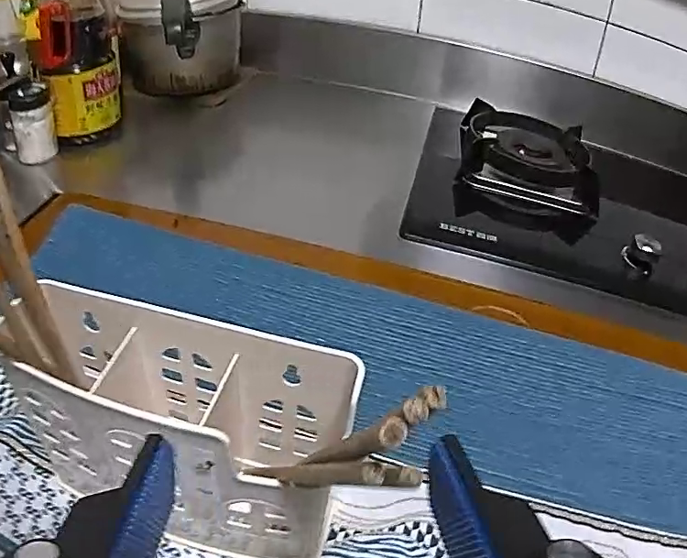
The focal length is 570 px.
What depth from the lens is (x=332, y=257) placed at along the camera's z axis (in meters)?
0.576

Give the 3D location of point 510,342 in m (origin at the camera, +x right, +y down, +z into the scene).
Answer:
(0.145, 0.053, 0.471)

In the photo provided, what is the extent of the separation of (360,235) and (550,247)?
0.241 meters

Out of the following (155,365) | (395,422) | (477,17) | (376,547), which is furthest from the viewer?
(477,17)

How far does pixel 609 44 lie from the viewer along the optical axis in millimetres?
858

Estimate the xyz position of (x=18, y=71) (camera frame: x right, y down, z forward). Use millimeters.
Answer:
(-443, -295, 652)

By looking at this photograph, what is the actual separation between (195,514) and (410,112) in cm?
79.7

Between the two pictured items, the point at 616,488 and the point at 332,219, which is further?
the point at 332,219

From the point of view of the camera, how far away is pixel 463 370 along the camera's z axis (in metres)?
0.451

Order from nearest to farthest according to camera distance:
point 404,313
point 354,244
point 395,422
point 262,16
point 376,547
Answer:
point 395,422 < point 376,547 < point 404,313 < point 354,244 < point 262,16

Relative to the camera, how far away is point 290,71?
1.022 m

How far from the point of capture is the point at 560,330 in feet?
1.719

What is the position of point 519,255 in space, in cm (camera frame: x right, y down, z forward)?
(21.1, -2.9, 65.2)

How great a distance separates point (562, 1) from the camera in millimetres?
837

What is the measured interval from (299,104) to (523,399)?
0.664 meters

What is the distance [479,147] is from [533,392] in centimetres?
42.7

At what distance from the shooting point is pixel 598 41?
86.0cm

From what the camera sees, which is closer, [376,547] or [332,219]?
[376,547]

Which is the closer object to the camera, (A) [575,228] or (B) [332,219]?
(B) [332,219]

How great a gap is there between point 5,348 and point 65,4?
0.609 meters

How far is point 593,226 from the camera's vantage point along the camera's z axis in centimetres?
72.5

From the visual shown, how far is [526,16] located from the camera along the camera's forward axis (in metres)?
0.874

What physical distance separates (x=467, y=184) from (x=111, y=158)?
49.6cm
